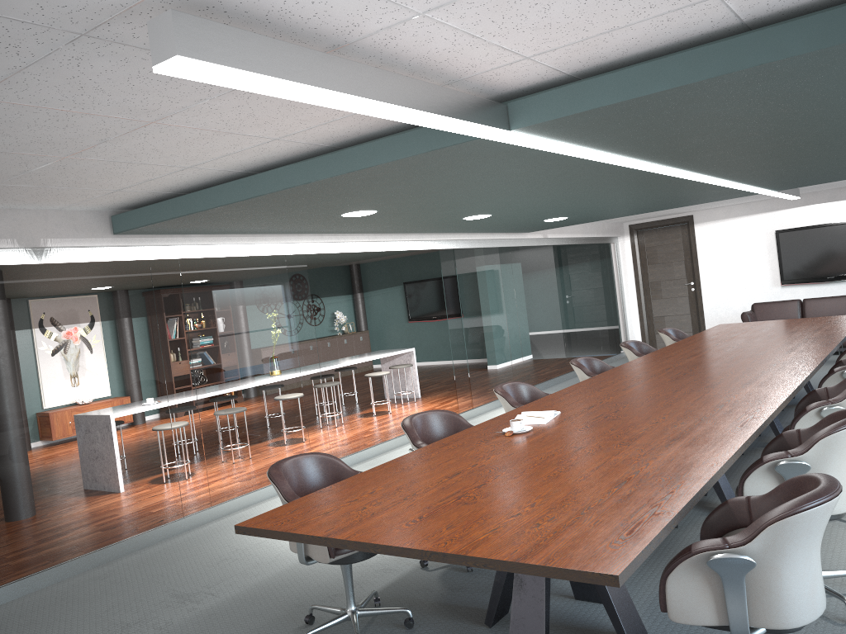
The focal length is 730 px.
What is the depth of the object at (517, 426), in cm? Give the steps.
Endpoints: (503, 429), (532, 428)
Actual span ≈ 14.0 cm
Span in the image = √((532 − 503)² + (429 − 428)²) = 29 px
Distance from the camera = focal length × actual span / span in the image = 730 × 14.0 / 29 = 352.4 cm
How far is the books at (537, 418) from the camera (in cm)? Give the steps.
Endpoints: (515, 416), (559, 414)
Actual span ≈ 22.7 cm
Span in the image = √((559 − 515)² + (416 − 414)²) = 44 px
Distance from the camera = focal length × actual span / span in the image = 730 × 22.7 / 44 = 376.6 cm
